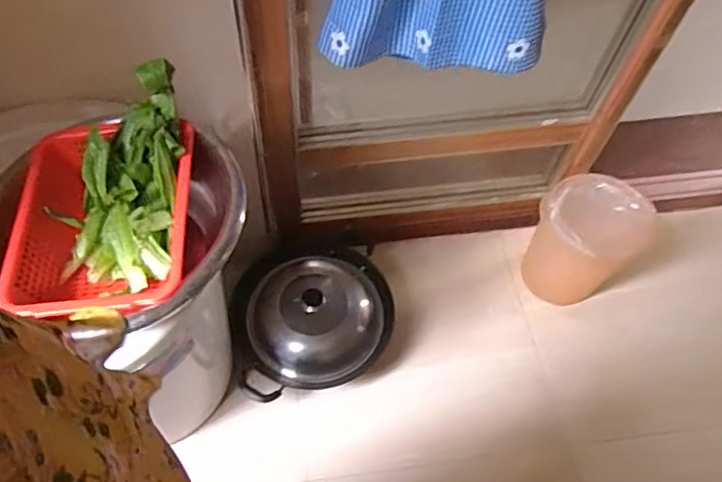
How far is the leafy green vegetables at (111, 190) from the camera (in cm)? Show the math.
Edge pixels: (154, 59), (126, 292)
True span ≈ 30.4 cm
Span in the image = √((154 - 126)² + (292 - 59)²) = 235 px
Focal length ≈ 580 px
Depth = focal length × true span / span in the image = 580 × 30.4 / 235 = 75.0 cm
